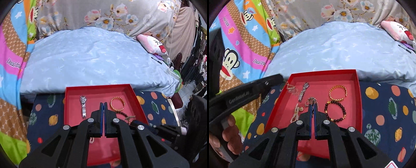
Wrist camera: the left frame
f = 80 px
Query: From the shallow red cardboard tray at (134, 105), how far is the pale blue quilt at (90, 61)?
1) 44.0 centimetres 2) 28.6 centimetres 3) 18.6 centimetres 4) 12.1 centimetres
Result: 2)
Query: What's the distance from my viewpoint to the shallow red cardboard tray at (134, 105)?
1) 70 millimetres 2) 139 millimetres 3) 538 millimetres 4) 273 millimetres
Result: 4)
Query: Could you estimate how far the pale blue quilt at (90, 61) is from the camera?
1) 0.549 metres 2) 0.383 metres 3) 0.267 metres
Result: 2)
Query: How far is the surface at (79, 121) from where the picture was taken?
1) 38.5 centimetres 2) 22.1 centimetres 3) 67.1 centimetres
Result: 2)
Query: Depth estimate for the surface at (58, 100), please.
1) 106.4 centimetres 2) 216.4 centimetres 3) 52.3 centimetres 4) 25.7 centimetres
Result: 4)
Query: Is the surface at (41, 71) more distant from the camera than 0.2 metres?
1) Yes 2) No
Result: 1)
